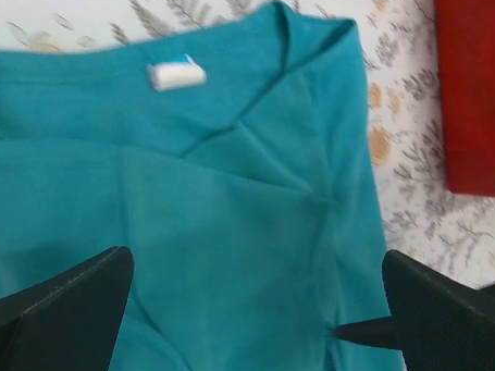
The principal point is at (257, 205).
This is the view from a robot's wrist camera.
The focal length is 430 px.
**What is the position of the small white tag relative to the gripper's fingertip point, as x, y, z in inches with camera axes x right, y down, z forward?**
(-1.5, -3.3, 2.5)

